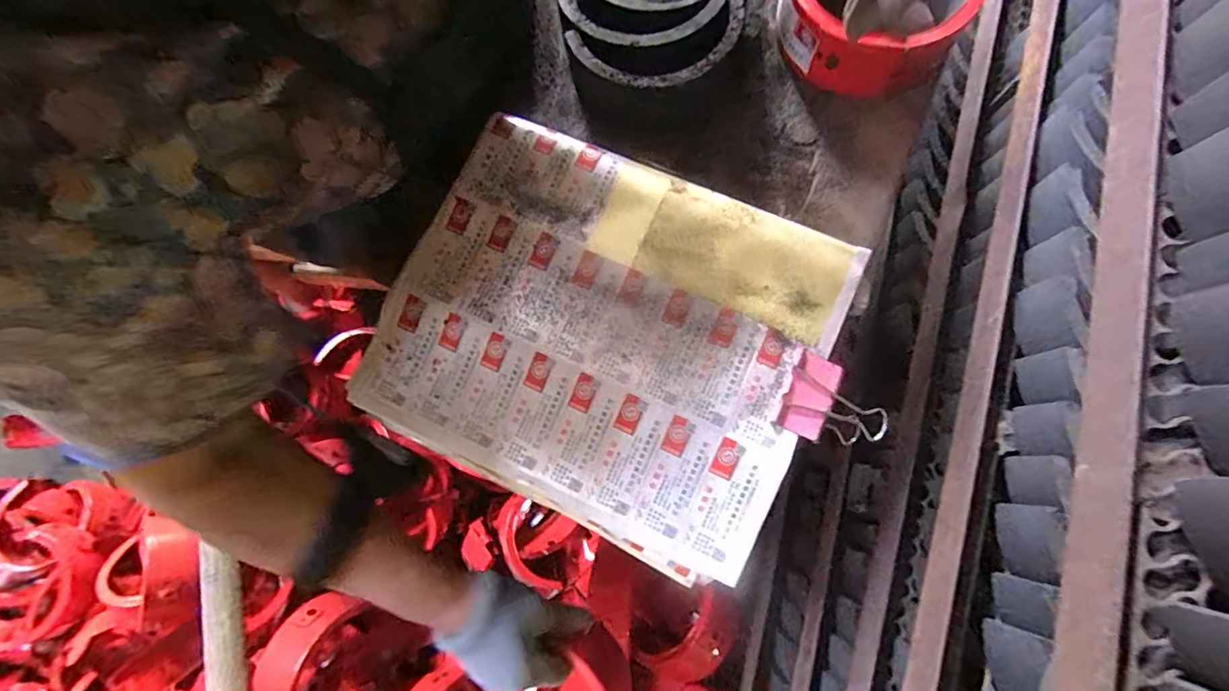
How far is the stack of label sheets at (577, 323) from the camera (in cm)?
34.7
